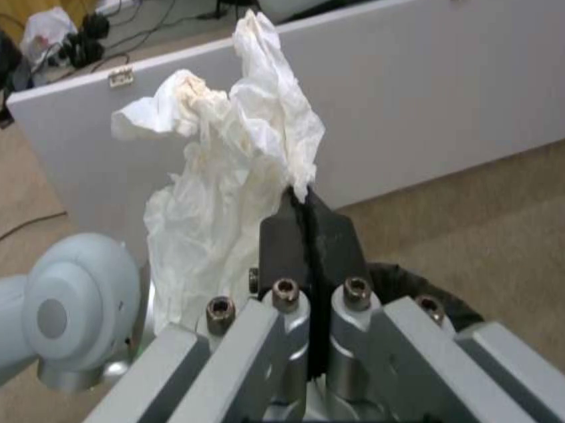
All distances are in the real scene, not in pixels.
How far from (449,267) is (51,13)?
212.4 cm

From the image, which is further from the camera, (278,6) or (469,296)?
(278,6)

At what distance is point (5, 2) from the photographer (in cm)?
171.2

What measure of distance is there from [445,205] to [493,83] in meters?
0.254

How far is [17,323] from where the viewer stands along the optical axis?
0.881ft

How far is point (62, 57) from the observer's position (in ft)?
5.565

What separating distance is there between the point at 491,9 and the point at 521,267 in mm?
447

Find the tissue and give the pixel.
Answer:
[230, 170]

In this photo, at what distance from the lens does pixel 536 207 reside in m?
0.873

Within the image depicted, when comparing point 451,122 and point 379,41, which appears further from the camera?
point 451,122

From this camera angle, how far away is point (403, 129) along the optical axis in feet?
2.699

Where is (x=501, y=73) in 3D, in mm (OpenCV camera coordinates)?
(538, -254, 811)

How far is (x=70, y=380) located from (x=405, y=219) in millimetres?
806

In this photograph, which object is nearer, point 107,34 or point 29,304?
point 29,304

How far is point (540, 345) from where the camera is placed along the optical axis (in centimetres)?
67.7

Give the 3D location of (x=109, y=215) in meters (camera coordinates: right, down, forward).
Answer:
(-0.398, 0.007, 0.734)

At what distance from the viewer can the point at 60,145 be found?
0.628m

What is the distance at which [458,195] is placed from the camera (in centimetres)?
92.1
